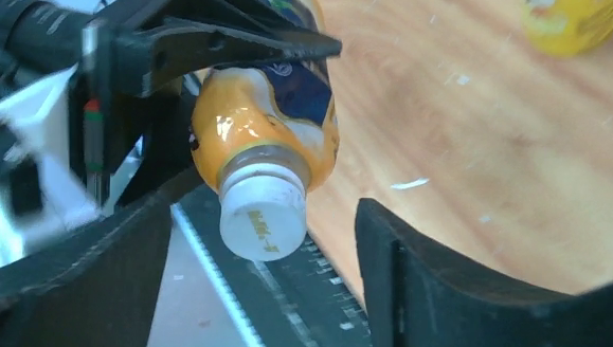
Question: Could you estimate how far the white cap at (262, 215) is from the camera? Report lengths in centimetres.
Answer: 15.2 cm

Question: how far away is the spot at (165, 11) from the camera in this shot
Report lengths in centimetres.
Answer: 16.6 cm

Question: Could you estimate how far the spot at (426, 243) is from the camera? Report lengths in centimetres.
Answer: 10.1 cm

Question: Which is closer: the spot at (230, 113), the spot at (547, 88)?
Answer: the spot at (230, 113)

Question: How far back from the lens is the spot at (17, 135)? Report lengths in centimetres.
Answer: 11.5 cm

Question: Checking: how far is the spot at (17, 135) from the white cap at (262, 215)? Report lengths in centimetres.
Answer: 7.6 cm

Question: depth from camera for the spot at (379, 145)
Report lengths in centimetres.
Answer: 45.4 cm

